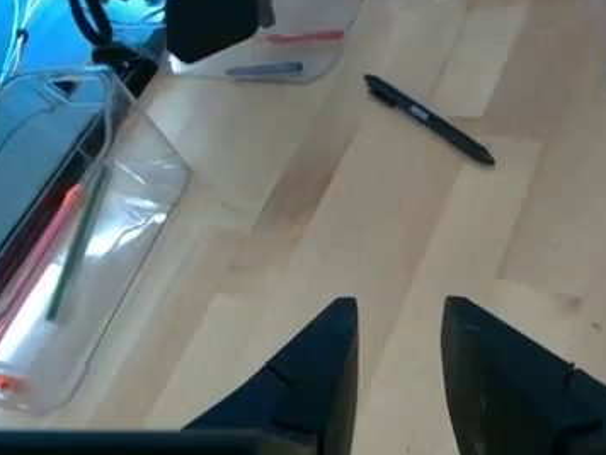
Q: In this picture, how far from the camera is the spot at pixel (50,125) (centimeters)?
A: 62.5 centimetres
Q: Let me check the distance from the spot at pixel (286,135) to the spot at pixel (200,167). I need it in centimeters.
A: 8.5 centimetres
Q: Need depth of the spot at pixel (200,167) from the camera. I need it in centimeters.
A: 48.8 centimetres
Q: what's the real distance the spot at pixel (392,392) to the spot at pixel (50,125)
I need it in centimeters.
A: 50.3 centimetres
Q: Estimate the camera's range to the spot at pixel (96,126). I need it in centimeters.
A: 58.5 centimetres
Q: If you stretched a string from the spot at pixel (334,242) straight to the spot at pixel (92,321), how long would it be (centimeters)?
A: 20.8 centimetres
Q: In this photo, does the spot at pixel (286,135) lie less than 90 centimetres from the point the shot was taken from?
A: yes
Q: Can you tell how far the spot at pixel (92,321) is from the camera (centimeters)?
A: 44.3 centimetres
